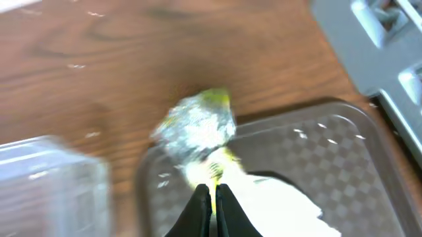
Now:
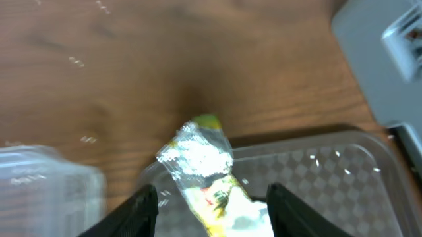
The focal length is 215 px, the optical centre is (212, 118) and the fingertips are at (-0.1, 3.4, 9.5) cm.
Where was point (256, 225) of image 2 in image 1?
[250, 194]
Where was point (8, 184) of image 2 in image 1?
[26, 180]
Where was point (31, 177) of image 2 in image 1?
[46, 171]
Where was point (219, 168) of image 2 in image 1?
[218, 139]
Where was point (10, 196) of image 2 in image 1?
[29, 189]
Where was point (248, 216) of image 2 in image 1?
[242, 186]
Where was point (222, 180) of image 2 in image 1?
[219, 152]
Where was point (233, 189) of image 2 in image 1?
[229, 163]
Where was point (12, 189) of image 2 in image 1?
[29, 184]
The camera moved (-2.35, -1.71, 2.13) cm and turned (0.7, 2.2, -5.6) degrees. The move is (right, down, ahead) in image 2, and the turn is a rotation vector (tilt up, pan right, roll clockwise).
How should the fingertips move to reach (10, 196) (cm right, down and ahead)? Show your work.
Match in image 1: (29, 189)
Lens distortion: small
Without the rotation = (29, 189) rotated by (-0.7, -2.2, 5.6) degrees = (7, 175)
Disparity in y = 175 - 196 = -21 px
Pixels from centre = 175 - 118 = 57 px
Depth = (focal length * move down - pixels from centre * move ahead) / disparity = (215 * (-1.71) - 57 * 2.13) / (-21) = (-367.65 - 121.41) / (-21) = -489.06 / (-21) = 23.3 cm
Right of the camera: about -22.1 cm
Down from the camera: about 8.5 cm
From the fingertips = (right, down, depth) - fingertips = (-22.1, 8.5, 23.3) - (-0.1, 3.4, 9.5) = (-22.0, 5.1, 13.8) cm
Is that point where the fingertips would close? no
